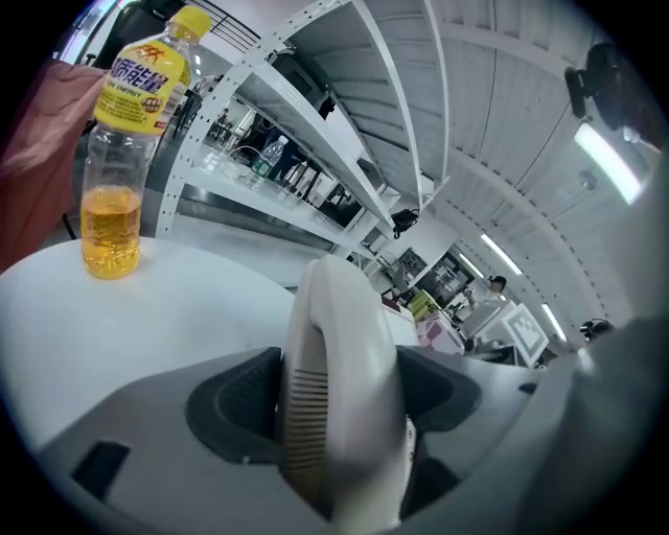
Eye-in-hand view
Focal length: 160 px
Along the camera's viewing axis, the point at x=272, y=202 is 60 centimeters out.
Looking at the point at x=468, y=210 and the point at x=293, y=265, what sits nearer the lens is the point at x=293, y=265.
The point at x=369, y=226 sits 214 centimeters from the camera.
